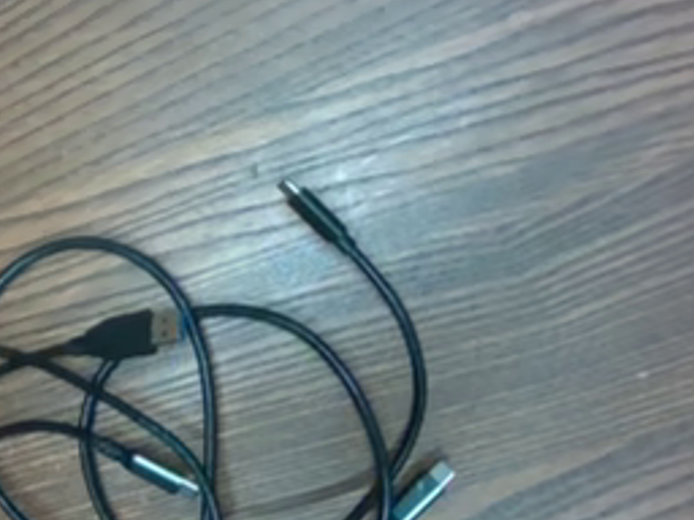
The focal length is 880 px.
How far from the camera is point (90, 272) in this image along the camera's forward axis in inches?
13.79

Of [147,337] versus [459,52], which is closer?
[147,337]

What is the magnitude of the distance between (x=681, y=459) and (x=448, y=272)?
4.26 inches

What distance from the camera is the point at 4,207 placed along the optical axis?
351 mm

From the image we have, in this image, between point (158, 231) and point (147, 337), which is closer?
point (147, 337)

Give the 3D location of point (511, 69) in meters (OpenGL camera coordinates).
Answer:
(0.058, 0.070, -0.354)

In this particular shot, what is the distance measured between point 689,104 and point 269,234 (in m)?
0.158

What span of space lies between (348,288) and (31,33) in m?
0.167

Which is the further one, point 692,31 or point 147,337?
point 692,31

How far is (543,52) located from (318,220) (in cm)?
10.5

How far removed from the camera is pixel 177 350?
1.144ft

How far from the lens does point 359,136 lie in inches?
13.89

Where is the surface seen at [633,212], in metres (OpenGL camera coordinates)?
(0.102, 0.016, -0.352)

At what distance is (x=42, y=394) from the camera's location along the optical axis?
34.8 cm

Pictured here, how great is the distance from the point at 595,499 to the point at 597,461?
0.047ft

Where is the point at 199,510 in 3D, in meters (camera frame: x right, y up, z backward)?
(-0.059, -0.102, -0.347)

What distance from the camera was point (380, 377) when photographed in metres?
0.349

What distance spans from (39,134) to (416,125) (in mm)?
151

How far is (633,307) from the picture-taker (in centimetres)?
35.1

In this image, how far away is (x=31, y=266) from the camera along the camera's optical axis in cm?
35.0

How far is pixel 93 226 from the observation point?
35.1cm
